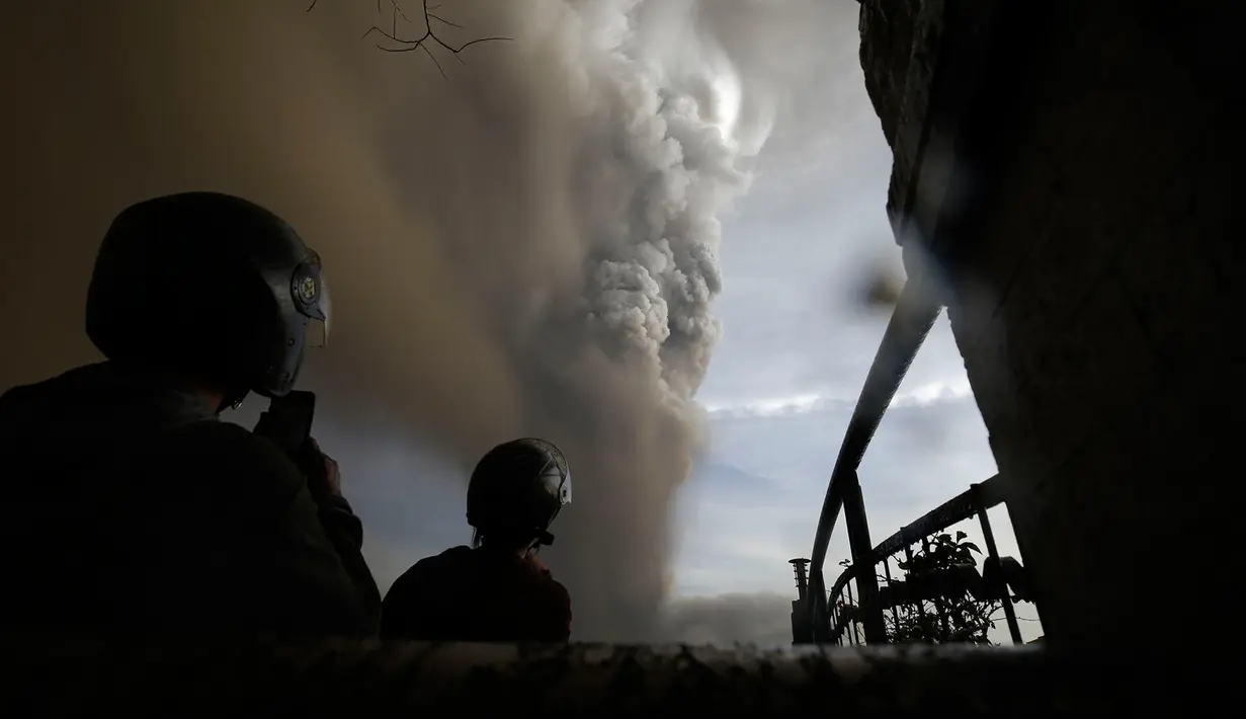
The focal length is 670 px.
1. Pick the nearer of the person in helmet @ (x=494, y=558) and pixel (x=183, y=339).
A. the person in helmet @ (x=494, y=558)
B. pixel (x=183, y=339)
B
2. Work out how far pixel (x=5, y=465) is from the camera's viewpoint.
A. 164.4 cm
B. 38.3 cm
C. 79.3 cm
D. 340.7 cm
C
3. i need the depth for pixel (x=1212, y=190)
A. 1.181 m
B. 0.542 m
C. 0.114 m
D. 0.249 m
B
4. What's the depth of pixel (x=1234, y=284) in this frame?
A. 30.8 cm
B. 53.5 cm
B
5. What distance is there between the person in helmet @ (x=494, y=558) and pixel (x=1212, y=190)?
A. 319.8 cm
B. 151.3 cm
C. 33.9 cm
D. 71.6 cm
B
